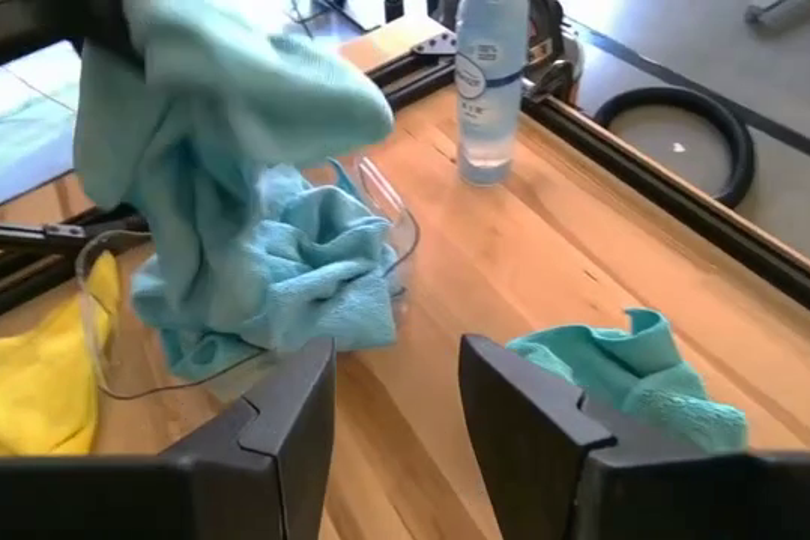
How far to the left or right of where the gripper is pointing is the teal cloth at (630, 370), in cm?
Right 17.4 centimeters.
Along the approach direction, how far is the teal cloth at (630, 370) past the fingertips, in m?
0.187 meters.
